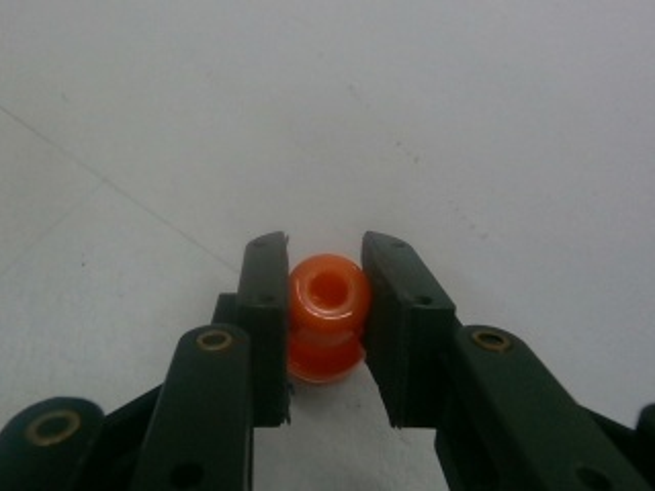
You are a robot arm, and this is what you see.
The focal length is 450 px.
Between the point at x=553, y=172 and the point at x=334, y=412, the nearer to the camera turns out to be the point at x=334, y=412.
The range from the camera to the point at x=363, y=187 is 152 mm.
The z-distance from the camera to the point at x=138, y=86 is 166 mm.
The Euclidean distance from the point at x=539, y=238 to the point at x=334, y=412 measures 87 mm.
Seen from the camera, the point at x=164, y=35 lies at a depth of 180 mm.
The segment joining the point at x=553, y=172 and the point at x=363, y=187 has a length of 68 mm.
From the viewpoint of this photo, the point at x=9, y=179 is 142 mm away.
